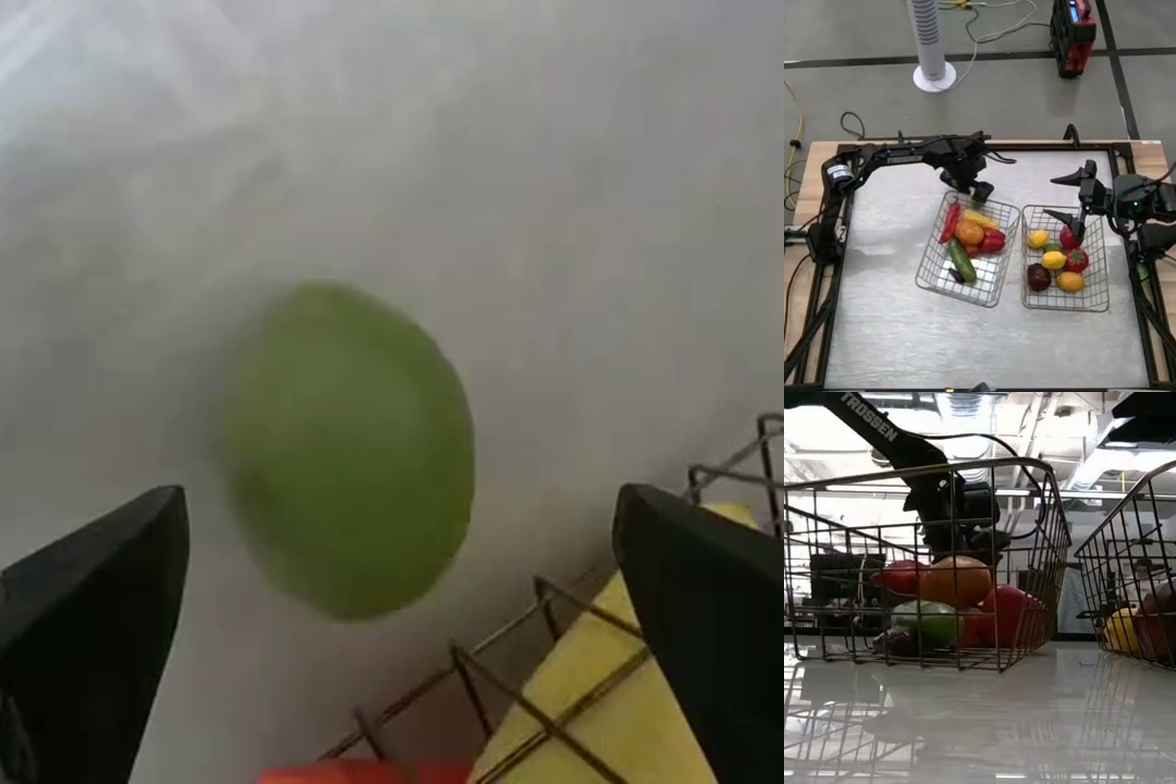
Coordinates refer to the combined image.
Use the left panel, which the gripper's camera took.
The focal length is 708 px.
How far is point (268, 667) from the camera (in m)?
0.150
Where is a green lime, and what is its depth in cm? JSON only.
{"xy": [349, 447], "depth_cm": 12.7}
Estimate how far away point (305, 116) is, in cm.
13.0
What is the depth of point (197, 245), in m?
0.127
